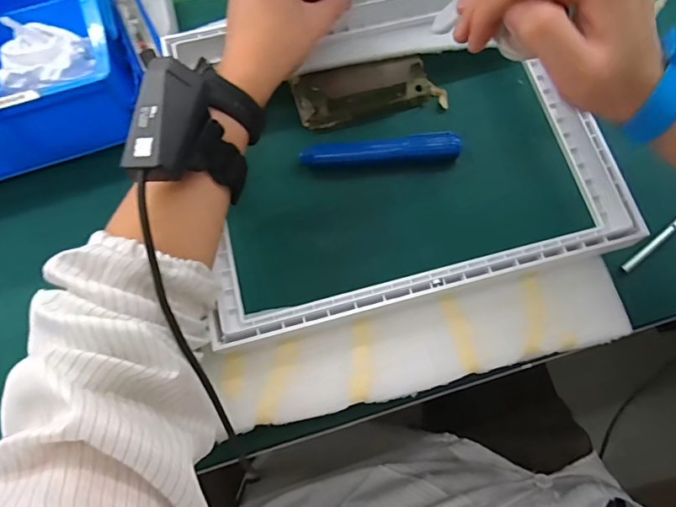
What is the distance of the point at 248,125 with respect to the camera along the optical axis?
0.349 meters

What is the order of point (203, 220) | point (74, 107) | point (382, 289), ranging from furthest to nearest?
point (74, 107)
point (382, 289)
point (203, 220)

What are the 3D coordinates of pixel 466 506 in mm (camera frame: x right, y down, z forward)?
(129, 253, 472)

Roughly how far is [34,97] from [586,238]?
43.2 centimetres

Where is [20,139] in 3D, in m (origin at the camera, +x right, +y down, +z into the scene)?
(-0.259, -0.093, 0.410)

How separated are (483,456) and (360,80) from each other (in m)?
0.437

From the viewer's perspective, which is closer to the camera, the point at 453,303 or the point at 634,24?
the point at 634,24

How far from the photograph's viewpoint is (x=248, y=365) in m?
0.359

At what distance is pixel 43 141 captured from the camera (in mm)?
419

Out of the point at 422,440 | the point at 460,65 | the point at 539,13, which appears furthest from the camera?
the point at 422,440

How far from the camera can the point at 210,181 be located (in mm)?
323

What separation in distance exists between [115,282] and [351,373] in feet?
0.560

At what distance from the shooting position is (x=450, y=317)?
357mm

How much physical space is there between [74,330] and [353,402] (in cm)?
18.5

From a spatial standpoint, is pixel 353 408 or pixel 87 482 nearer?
pixel 87 482

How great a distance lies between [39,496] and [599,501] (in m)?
0.494

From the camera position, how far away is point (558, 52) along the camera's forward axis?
224 mm

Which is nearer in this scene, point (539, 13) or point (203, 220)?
point (539, 13)

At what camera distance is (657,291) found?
54.7cm

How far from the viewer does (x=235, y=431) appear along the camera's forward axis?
1.115 ft

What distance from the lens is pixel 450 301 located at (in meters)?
0.358

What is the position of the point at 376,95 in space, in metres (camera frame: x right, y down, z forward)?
(0.037, -0.146, 0.443)

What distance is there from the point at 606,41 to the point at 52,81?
43.2 cm
